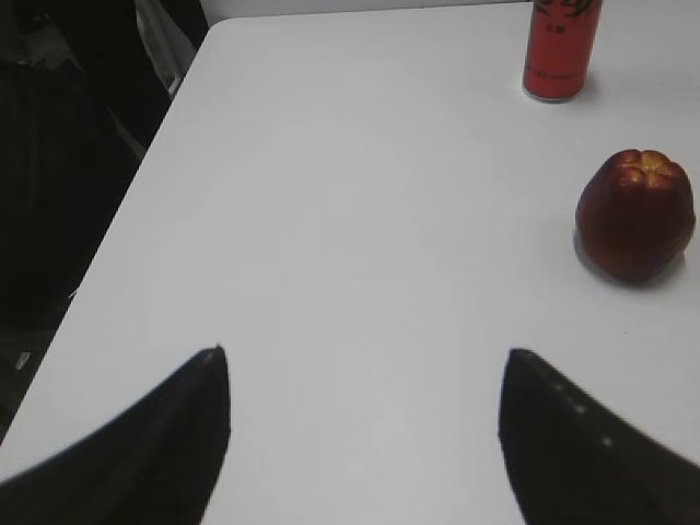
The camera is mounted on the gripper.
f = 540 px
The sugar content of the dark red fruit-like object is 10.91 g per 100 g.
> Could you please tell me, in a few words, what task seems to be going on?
Possibly picking up an object
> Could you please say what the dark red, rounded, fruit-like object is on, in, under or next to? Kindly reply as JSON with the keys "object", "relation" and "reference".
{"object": "dark red fruit-like object", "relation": "on", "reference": "white table"}
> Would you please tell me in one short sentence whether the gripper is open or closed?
The gripper is open.
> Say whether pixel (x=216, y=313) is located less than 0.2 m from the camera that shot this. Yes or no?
no
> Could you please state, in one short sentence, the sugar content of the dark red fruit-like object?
Its sugar content is 10.91 g per 100 g.
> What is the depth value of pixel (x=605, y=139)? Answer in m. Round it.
0.45 m
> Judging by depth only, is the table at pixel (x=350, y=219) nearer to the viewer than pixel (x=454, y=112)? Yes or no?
yes
